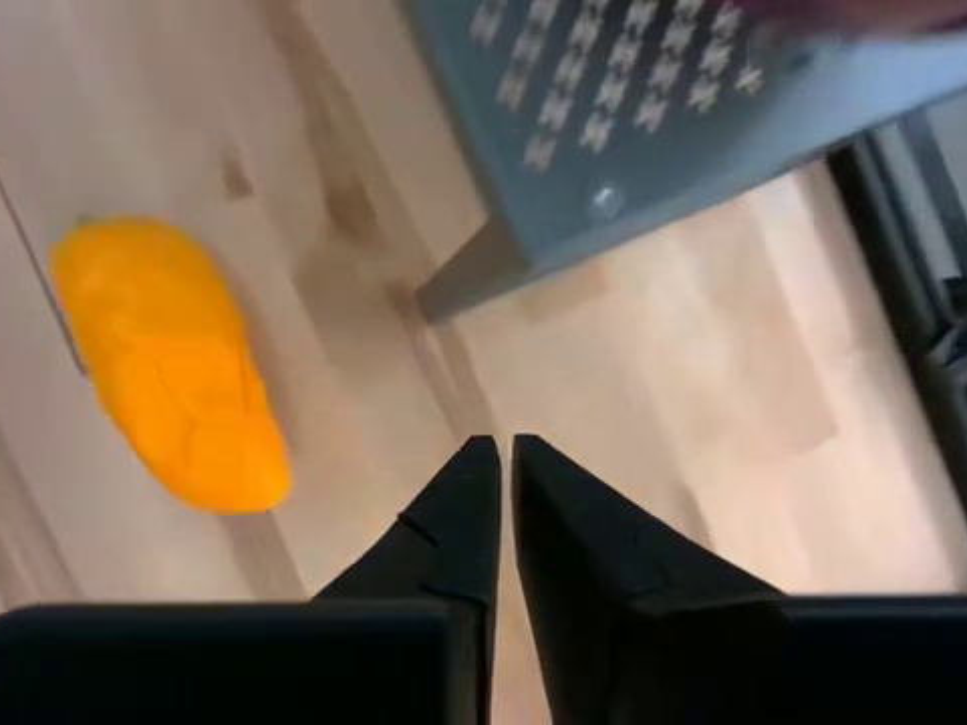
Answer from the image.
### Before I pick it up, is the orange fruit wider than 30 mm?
yes

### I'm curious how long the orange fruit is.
around 106 mm

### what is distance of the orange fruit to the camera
around 213 mm

